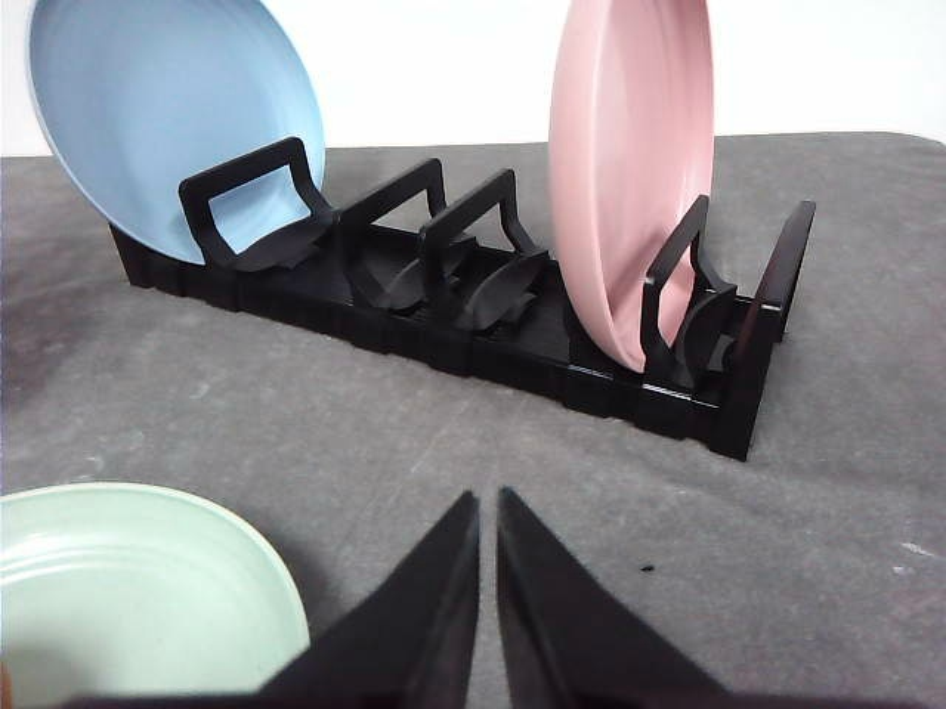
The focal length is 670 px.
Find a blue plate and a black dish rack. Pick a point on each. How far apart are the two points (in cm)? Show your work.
Blue plate: pixel (164, 118), depth ~ 42.8 cm
Black dish rack: pixel (488, 318), depth ~ 36.8 cm
Offset across the image ~ 24.3 cm
Depth offset = 42.8 - 36.8 = 6.0 cm
Straight-line distance = sqrt(offset across the image**2 + depth offset**2) = sqrt(24.3**2 + 6.0**2) = 25.0 cm
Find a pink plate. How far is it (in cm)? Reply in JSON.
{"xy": [628, 164], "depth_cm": 34.8}
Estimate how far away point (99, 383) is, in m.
0.36
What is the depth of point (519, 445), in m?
0.31
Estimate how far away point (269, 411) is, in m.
0.34
